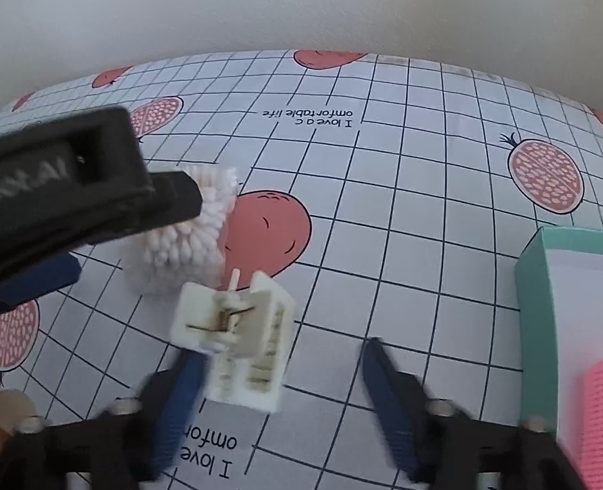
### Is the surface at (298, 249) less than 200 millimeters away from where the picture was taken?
Yep

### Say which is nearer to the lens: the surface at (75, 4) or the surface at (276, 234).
The surface at (276, 234)

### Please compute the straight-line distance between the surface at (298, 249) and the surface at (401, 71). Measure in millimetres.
Roughly 196 millimeters

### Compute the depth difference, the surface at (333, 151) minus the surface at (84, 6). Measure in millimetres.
Roughly -135 millimeters

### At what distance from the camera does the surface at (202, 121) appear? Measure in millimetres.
Roughly 247 millimeters

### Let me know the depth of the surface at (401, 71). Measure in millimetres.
Roughly 254 millimeters

